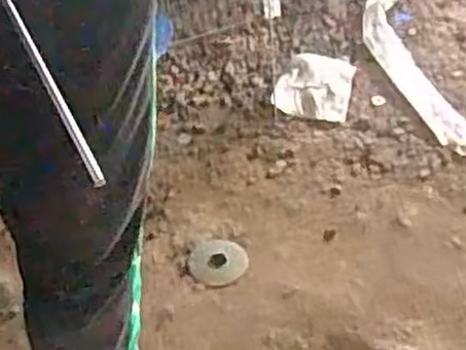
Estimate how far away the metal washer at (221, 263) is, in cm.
123.8
